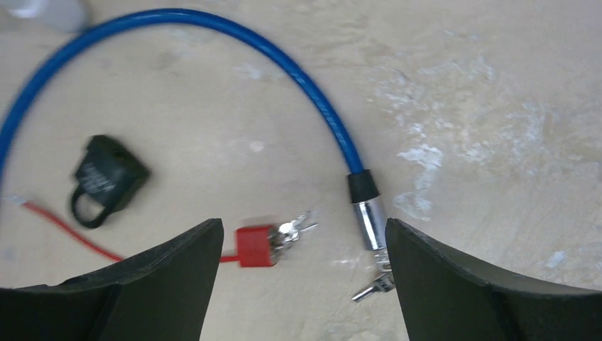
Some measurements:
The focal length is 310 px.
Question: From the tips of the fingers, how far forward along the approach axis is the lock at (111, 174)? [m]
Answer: 0.098m.

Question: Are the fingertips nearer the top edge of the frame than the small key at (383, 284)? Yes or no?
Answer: Yes.

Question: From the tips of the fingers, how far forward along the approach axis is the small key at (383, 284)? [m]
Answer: 0.027m.

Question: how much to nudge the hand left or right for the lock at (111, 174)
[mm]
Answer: Left by 165mm.

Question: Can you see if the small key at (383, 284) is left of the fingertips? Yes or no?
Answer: No.

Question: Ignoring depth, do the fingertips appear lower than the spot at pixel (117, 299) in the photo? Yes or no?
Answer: No.

